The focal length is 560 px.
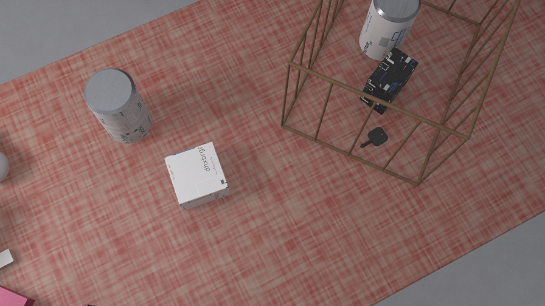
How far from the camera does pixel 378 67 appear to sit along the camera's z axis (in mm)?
794

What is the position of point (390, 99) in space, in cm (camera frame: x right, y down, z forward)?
(16.8, -7.5, 79.8)

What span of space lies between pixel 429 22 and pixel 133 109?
488mm

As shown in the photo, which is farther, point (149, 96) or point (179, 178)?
point (149, 96)

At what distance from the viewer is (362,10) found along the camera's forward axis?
2.973 ft

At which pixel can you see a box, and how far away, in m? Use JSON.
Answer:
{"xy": [389, 78], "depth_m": 0.789}

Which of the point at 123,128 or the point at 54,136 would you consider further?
the point at 54,136

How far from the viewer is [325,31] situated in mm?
887

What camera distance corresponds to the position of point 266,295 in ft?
2.51

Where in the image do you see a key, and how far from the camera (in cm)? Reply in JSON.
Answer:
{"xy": [376, 137], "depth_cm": 83.6}

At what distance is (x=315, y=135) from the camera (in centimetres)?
80.8

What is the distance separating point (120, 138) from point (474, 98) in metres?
0.53

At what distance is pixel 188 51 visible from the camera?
87.6 centimetres

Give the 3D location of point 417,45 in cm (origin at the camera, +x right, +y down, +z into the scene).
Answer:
(22.9, -17.0, 88.9)

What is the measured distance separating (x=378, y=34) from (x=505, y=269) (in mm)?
1125

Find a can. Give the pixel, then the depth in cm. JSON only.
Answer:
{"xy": [118, 105], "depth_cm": 71.4}

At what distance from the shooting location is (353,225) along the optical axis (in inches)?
31.43

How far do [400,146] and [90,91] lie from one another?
400 mm

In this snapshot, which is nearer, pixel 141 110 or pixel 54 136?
pixel 141 110

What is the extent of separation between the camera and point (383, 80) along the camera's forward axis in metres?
0.79
